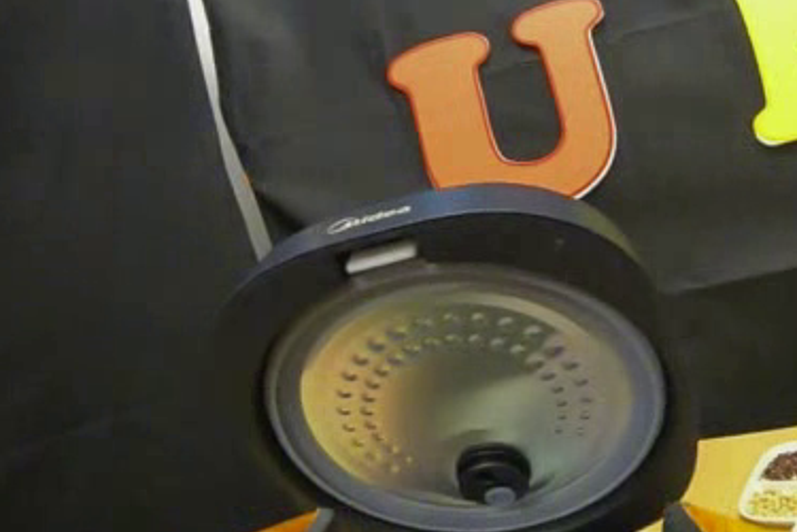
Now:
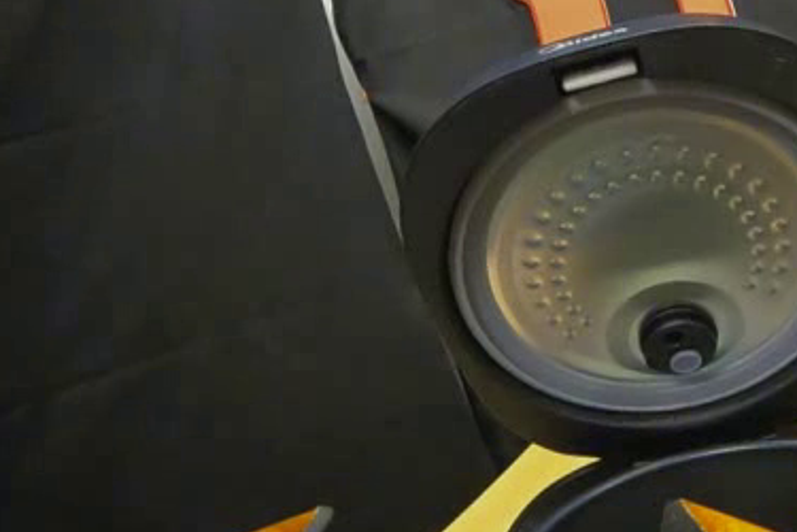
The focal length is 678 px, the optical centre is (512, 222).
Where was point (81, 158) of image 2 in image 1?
out of view
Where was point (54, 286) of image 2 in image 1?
out of view
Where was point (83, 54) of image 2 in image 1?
out of view
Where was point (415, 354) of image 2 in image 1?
hidden
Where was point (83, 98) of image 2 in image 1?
out of view
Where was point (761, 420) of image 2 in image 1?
out of view
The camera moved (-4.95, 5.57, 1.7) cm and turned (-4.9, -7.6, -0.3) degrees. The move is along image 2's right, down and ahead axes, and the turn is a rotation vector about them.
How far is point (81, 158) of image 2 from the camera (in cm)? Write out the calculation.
In image 1: out of view, so can't triangulate
Depth by eye ≈ 74.8 cm
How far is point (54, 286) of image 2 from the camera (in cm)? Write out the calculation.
In image 1: out of view, so can't triangulate
Depth by eye ≈ 71.2 cm
